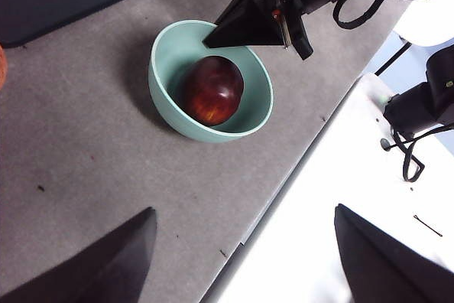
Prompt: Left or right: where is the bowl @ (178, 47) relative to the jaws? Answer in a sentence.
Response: To line up with the bowl @ (178, 47), the gripper must shift left.

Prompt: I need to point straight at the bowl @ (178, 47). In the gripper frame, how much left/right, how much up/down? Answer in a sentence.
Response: To center the bowl @ (178, 47) on the tool axis, the gripper moves 67 millimetres left and 30 millimetres up.

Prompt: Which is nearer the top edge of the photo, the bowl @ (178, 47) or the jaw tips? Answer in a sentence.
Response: The bowl @ (178, 47) is closer to the top edge than the jaw tips.

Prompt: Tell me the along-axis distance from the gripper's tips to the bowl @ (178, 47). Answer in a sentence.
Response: Along the tool axis, the bowl @ (178, 47) sits beyond the tool tip by 236 millimetres.

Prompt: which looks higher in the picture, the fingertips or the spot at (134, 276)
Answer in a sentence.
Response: The fingertips are higher in the picture.

